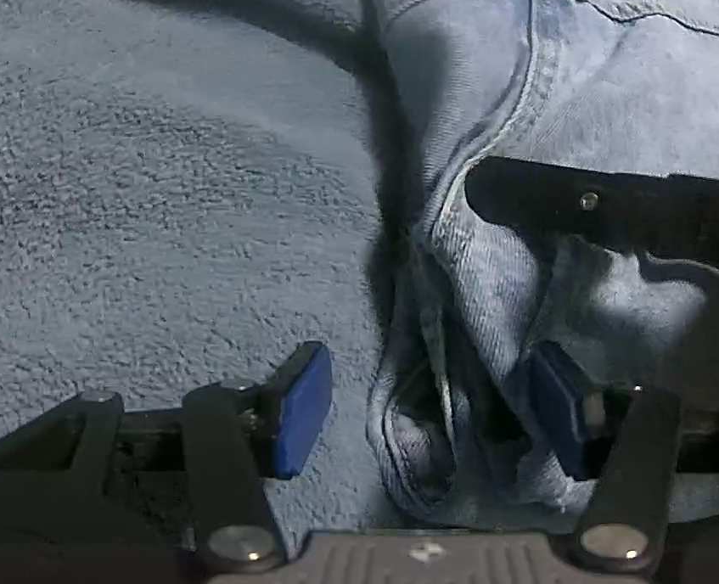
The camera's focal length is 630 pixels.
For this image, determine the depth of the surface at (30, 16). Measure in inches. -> 5.5 inches.
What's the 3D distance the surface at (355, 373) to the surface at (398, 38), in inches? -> 3.8 inches.
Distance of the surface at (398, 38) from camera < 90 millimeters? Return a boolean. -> False
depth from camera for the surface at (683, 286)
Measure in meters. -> 0.143 meters.
